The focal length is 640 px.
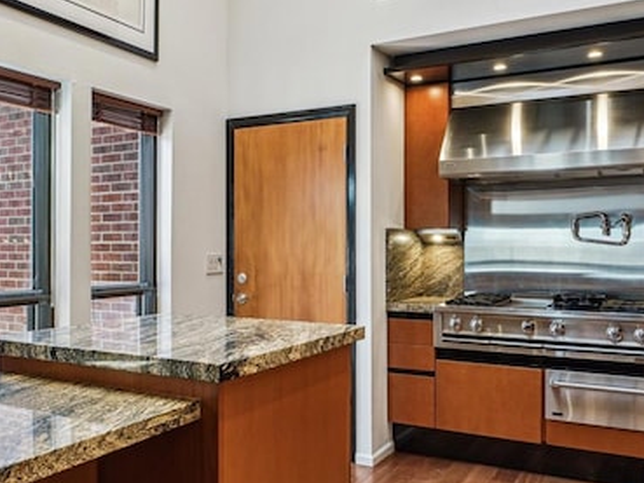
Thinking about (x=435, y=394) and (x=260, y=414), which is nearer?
(x=260, y=414)

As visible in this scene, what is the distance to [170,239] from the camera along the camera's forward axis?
11.9ft

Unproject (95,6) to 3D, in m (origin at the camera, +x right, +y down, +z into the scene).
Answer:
(-1.10, -1.15, 3.10)

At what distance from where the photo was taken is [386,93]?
3747 millimetres

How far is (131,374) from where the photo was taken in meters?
1.58

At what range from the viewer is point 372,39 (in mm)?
3555

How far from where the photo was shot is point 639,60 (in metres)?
3.38

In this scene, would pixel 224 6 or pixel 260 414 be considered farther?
pixel 224 6

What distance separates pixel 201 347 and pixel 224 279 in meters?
2.47

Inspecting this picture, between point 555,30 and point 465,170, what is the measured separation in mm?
861

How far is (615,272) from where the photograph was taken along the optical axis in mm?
3701

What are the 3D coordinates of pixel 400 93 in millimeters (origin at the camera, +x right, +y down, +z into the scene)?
(484, -915, 3923)

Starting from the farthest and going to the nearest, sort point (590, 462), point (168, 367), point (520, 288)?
point (520, 288) > point (590, 462) > point (168, 367)

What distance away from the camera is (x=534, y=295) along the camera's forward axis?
3909mm

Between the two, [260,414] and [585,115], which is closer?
[260,414]

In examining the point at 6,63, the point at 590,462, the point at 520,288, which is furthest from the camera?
the point at 520,288

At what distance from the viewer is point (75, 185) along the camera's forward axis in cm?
305

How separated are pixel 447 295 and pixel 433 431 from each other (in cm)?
92

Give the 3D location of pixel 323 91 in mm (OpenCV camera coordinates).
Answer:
(10, -880, 3731)

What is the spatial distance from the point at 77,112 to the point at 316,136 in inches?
52.0

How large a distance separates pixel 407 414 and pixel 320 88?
1.96 m

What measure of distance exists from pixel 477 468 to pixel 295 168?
1.98m

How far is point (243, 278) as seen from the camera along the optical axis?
4008 mm
